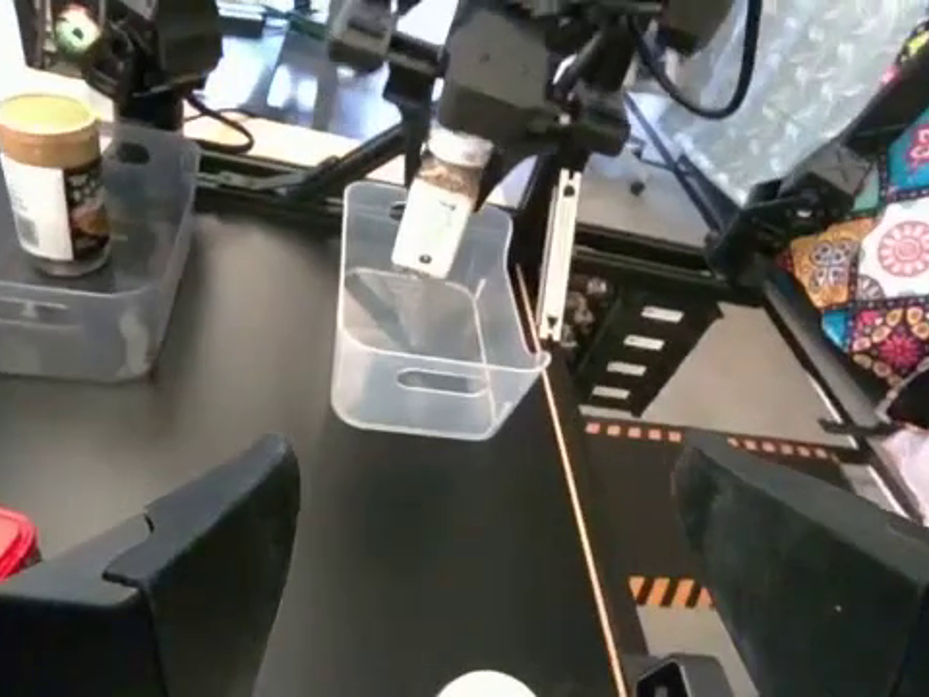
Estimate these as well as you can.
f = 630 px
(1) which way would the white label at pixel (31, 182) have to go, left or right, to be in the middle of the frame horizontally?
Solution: right
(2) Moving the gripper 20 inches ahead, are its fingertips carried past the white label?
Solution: yes
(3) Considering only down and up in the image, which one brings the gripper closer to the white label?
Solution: up
